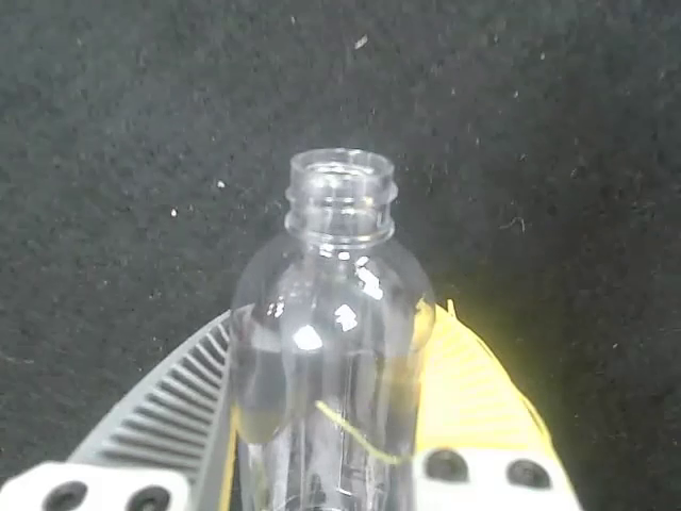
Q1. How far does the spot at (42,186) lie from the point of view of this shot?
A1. ~13.2 centimetres

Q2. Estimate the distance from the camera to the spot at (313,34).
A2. ~12.0 centimetres

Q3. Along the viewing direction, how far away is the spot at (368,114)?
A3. ~12.4 centimetres

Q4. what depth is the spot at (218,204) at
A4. ~13.1 centimetres

